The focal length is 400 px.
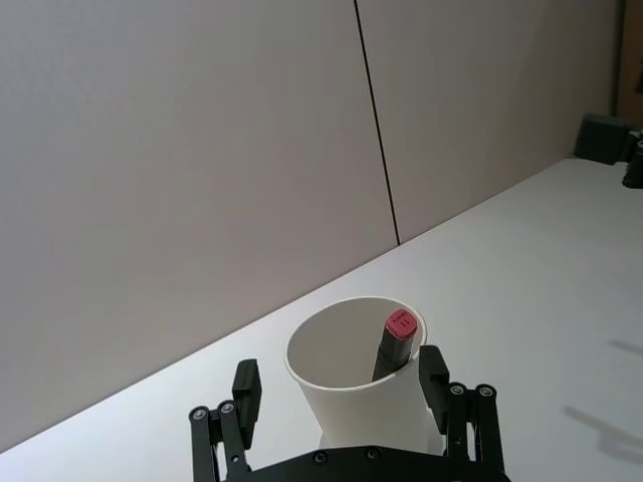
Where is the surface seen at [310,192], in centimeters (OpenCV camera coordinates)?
(-1.5, -5.3, 49.4)

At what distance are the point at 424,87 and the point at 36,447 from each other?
0.605 metres

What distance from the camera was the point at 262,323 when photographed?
483 millimetres

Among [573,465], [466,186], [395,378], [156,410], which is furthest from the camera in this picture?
[466,186]

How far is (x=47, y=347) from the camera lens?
0.383 metres

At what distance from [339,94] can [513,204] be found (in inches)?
13.53

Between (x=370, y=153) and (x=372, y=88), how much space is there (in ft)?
0.265

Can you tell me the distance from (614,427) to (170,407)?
0.371m

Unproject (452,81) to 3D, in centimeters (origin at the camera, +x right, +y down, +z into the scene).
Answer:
(18.5, -22.0, 56.5)

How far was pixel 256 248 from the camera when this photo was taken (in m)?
0.475

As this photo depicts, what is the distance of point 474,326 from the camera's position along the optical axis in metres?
0.384

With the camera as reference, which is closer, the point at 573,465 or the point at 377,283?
the point at 573,465

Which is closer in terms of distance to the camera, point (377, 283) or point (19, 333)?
point (19, 333)

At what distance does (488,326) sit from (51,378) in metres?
0.434

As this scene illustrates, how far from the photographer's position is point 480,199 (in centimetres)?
66.0

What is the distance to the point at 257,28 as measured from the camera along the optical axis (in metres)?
0.414

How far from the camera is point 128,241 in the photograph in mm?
399

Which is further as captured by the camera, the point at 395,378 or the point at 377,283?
the point at 377,283

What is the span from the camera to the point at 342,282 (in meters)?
0.528

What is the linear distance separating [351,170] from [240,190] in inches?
5.92

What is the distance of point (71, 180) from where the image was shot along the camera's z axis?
0.362m

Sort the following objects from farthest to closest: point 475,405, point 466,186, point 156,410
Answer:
point 466,186, point 156,410, point 475,405

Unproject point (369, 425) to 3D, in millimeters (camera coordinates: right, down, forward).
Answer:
(25, 104, 216)
